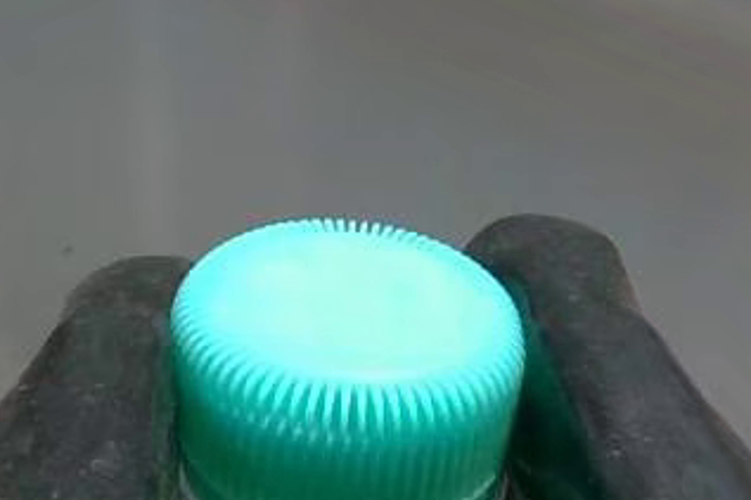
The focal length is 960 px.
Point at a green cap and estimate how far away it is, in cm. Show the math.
Position in the image: (347, 349)
Edges: (181, 398), (515, 398)
Apparent size = 515 − 181 = 334 px
Actual size ≈ 2.5 cm
Distance = focal length × actual size ÷ apparent size = 960 × 2.5 ÷ 334 = 7.2 cm
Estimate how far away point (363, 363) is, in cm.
7.1
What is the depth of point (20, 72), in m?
0.32
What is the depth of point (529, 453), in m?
0.07
